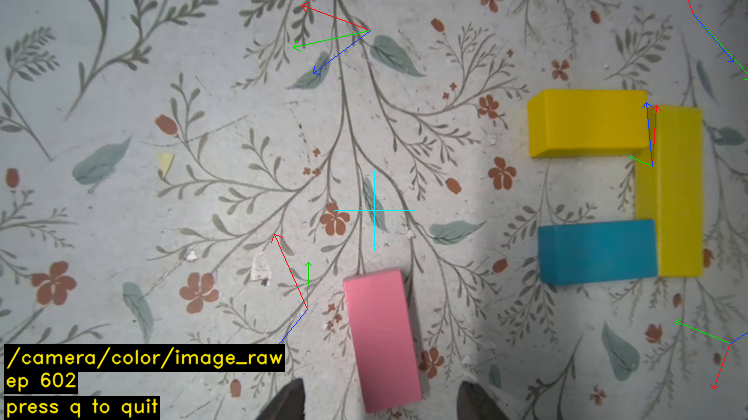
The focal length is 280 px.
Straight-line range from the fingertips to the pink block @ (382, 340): 38 millimetres.
